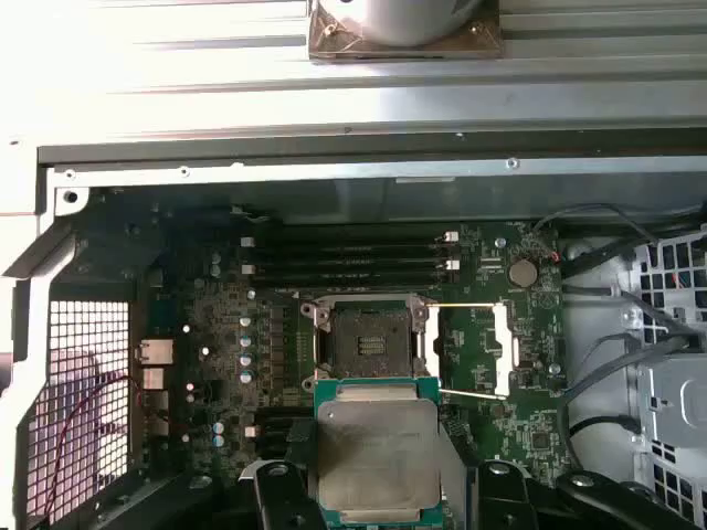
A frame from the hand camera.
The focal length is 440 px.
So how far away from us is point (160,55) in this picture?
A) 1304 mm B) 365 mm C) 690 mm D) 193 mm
B

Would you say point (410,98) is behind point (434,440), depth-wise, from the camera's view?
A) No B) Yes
B

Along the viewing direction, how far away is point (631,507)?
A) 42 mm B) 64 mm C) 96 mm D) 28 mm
C

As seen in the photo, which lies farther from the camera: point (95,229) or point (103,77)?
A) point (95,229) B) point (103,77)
B

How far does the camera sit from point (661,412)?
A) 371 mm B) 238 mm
B

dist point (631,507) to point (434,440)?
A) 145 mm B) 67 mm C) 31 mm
B

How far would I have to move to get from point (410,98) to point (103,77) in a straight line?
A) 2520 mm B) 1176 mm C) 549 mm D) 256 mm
D

